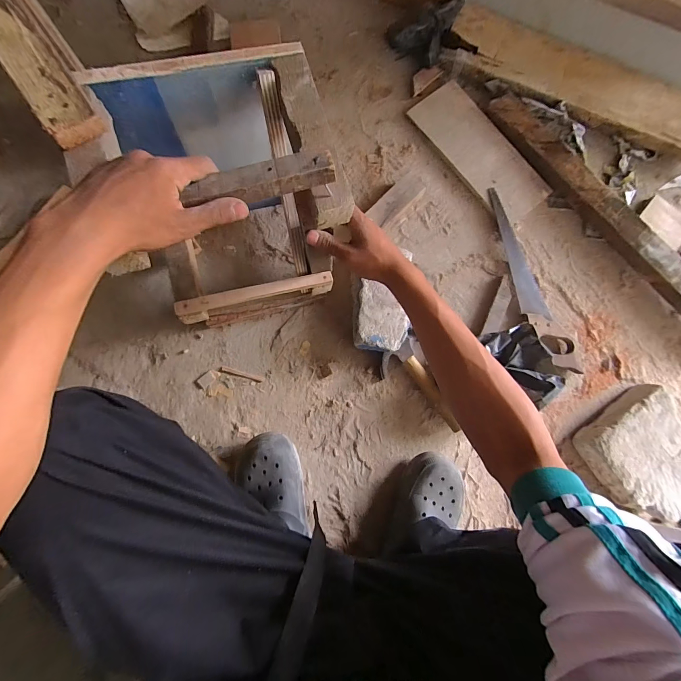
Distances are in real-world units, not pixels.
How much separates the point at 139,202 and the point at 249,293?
0.303 meters

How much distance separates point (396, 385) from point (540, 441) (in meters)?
0.343

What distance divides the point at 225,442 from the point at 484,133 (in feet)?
2.833

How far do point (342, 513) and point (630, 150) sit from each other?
104.3cm

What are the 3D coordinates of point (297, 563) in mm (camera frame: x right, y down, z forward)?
(-46, 240, 347)

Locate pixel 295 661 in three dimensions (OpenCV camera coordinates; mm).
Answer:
(-41, 293, 295)

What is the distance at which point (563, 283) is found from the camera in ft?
2.331

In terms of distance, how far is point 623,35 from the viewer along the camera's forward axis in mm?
804

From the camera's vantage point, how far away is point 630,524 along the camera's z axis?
0.244m

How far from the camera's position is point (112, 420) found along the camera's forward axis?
0.857 feet

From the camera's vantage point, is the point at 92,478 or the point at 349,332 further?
the point at 349,332

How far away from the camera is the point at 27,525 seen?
23.9 cm

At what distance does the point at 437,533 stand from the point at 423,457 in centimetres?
12.3

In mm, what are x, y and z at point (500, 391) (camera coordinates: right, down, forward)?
(169, 54, 341)

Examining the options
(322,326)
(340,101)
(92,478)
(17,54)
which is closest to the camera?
(92,478)

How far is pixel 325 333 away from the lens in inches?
25.90

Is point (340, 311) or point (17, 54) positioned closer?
point (17, 54)

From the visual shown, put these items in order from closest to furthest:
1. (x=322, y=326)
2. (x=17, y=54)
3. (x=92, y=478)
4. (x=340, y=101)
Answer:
(x=92, y=478), (x=17, y=54), (x=322, y=326), (x=340, y=101)

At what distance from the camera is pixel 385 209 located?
0.681m

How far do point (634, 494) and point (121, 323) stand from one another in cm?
102.7

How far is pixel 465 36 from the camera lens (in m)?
0.753

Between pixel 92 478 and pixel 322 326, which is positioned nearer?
pixel 92 478

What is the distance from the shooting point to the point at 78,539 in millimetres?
242
